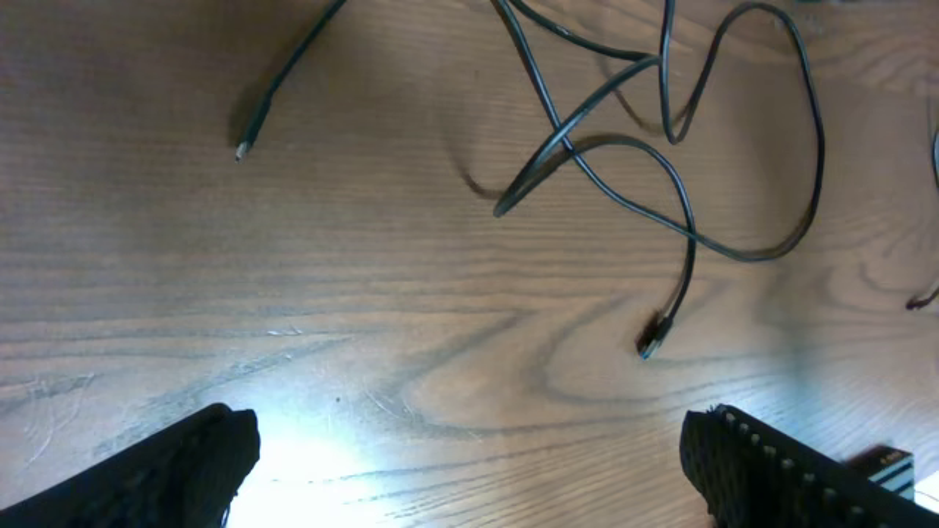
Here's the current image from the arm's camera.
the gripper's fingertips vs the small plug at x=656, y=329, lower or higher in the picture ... lower
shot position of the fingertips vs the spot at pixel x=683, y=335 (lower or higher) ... lower
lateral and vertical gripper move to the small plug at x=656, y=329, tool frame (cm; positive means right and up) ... (13.6, -12.6)
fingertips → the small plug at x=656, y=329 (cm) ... 29.1
